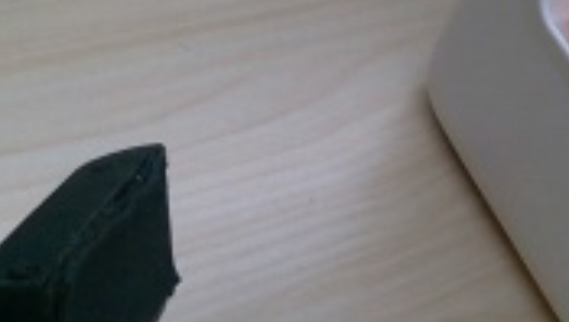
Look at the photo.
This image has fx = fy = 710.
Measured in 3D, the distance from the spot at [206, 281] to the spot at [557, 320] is 4.9 inches.
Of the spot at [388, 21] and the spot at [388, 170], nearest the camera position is the spot at [388, 170].
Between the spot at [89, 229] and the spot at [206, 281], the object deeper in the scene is the spot at [206, 281].
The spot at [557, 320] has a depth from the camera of 9.7 inches.
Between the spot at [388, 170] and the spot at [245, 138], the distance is 2.2 inches.
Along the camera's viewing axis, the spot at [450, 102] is 10.2 inches out.
